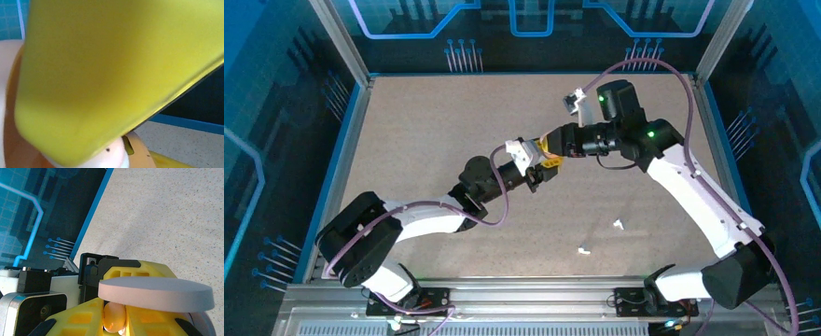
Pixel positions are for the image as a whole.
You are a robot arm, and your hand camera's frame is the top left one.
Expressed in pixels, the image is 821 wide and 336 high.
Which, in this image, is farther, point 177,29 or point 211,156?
point 211,156

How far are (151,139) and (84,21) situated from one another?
547 mm

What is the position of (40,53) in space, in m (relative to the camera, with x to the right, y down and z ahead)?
(-0.011, -0.005, 0.032)

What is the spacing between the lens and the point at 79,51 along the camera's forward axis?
3.0cm

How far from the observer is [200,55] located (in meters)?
0.030

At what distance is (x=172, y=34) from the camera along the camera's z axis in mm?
28

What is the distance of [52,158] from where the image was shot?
0.123 ft

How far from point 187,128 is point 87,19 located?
61.0 centimetres

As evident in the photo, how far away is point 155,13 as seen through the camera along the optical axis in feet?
0.091

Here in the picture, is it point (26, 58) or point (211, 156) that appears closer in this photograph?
point (26, 58)

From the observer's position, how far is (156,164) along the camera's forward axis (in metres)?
0.072

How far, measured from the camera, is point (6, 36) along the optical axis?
629mm

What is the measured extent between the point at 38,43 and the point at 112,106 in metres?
0.014

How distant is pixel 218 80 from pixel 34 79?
2.058ft

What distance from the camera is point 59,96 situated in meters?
0.033

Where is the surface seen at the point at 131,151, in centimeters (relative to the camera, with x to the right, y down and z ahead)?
(0.6, 2.1, 6.9)
